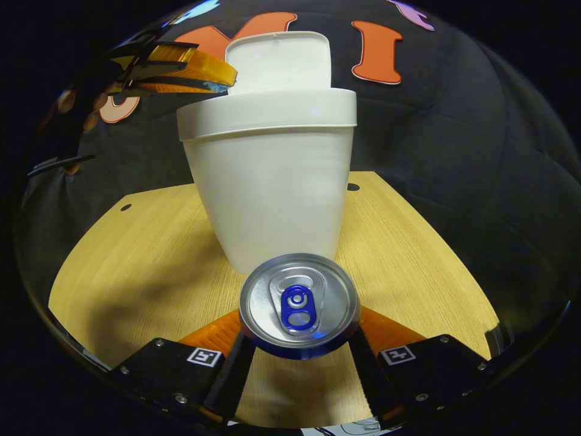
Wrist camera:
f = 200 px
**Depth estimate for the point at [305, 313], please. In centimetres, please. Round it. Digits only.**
8

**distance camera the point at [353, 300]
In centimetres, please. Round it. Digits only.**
8

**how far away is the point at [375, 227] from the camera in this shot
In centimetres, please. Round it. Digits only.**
30

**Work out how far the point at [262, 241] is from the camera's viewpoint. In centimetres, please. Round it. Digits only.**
21

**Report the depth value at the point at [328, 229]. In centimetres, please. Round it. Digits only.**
21

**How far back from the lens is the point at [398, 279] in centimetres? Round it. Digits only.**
21

